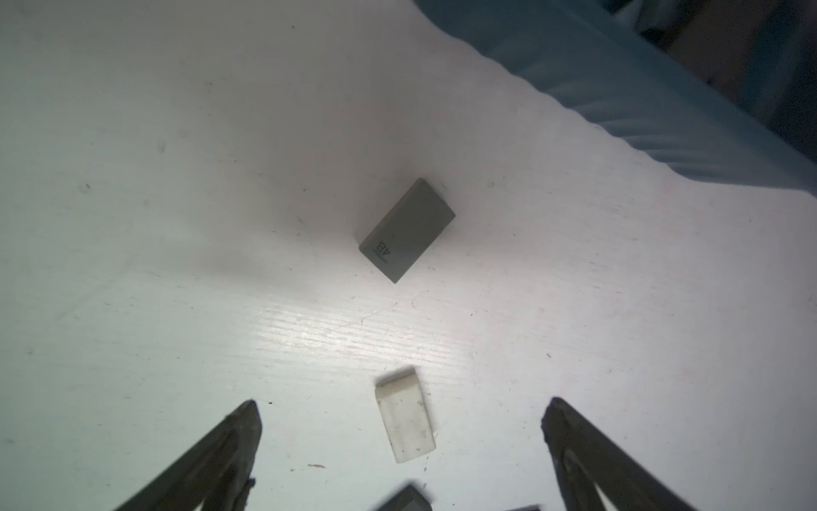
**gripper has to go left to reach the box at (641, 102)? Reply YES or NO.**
NO

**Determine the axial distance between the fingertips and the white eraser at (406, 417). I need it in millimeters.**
41 mm along the approach axis.

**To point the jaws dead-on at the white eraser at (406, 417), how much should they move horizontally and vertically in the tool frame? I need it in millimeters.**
Move the gripper 1 mm to the right and 60 mm down.

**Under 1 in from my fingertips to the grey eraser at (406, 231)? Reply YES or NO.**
NO

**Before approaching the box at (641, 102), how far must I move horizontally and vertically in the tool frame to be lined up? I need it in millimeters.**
The sideways and vertical offset from the gripper's axis to the box at (641, 102) is 84 mm to the right and 86 mm up.

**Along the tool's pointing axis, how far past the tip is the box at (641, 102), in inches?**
Around 2 in to go.

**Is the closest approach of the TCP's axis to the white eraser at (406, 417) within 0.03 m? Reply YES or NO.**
NO

